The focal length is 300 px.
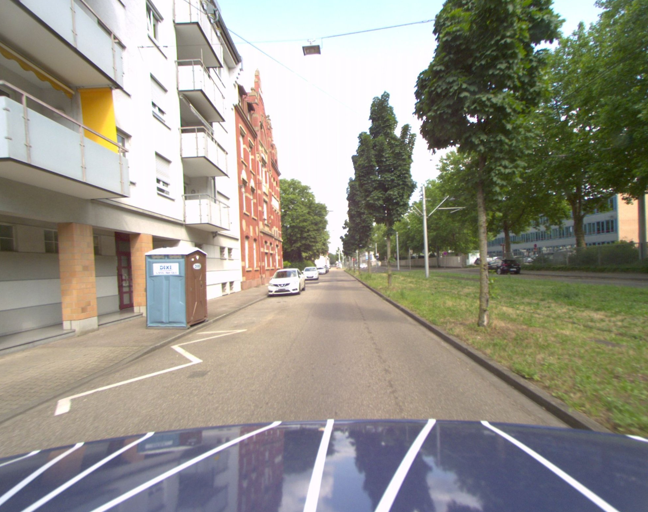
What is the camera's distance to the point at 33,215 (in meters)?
6.66

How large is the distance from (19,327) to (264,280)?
18415mm

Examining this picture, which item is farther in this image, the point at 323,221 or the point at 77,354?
the point at 323,221

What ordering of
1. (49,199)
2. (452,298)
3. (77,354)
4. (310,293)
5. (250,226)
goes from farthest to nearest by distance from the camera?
(250,226)
(310,293)
(452,298)
(49,199)
(77,354)

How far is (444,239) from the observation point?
55.8 m

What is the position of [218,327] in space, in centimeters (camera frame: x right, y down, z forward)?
(-319, 219, 913)

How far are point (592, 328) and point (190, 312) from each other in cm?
958

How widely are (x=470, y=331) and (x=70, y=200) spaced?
9.63 meters

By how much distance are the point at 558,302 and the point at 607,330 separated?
389 cm

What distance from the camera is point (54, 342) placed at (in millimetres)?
6944

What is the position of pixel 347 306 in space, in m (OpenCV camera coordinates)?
(0.98, 2.03, 11.96)

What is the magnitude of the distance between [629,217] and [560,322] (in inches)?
2111

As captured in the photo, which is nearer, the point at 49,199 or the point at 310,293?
the point at 49,199

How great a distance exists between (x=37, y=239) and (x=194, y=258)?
12.9 ft

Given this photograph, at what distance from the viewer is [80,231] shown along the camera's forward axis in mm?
7803

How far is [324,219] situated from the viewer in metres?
51.7

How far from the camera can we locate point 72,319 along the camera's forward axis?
24.4 feet

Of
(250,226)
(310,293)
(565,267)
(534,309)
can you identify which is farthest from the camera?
(565,267)

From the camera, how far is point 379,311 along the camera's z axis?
34.0ft

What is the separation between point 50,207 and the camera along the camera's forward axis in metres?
7.05

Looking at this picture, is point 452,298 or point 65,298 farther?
point 452,298

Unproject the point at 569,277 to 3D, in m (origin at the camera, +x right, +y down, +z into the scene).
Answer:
(17.93, 1.59, 21.38)

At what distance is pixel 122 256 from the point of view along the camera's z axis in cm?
1145
